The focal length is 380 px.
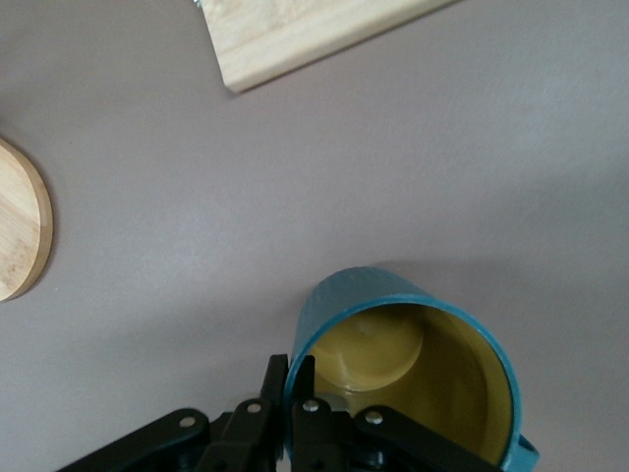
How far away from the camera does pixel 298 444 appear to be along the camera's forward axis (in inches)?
3.65

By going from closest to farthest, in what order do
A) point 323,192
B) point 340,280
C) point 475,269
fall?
point 340,280 → point 475,269 → point 323,192

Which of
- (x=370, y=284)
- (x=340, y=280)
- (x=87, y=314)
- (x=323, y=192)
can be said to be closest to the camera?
(x=370, y=284)

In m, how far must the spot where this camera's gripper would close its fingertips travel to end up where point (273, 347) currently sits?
0.103

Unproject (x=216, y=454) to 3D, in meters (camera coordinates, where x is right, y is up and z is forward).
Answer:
(-0.024, -0.051, 0.089)

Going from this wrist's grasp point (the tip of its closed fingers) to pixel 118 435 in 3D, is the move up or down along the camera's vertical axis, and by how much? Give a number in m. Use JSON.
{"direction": "down", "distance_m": 0.099}

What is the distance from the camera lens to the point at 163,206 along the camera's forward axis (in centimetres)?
27.9

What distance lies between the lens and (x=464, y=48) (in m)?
0.224

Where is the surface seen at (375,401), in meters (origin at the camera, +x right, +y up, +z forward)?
(0.032, -0.089, 0.206)

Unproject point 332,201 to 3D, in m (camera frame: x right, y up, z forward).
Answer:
(0.010, 0.024, 0.248)

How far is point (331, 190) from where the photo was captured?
0.248 meters

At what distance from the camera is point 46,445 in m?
0.320

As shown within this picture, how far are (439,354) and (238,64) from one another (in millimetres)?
211

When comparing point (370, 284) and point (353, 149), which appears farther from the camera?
point (353, 149)

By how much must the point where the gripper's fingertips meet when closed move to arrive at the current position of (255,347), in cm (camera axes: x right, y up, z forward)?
(-3.3, -1.8, 10.3)

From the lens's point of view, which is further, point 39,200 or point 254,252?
point 39,200

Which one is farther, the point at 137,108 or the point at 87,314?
the point at 87,314

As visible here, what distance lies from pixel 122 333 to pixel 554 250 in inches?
12.06

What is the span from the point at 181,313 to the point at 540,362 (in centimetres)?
23.9

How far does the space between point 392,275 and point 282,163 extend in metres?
0.105

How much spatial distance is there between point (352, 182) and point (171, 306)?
0.161 meters

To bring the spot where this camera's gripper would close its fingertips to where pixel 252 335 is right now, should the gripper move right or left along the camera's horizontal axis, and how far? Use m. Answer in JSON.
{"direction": "left", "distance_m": 0.035}

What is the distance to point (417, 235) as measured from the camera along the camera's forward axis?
0.236 m

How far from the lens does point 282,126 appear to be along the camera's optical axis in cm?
25.4

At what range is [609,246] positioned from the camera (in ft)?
0.688

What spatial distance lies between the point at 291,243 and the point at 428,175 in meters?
0.098

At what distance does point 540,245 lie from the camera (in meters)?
0.219
